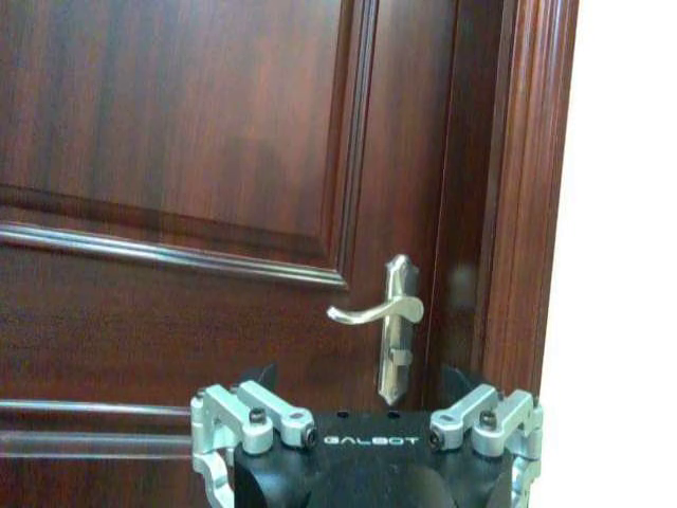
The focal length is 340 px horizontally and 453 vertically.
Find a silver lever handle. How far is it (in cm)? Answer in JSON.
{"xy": [407, 307], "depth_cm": 41.6}
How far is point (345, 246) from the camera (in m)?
0.449
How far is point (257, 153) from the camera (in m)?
0.420
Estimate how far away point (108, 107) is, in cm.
38.0
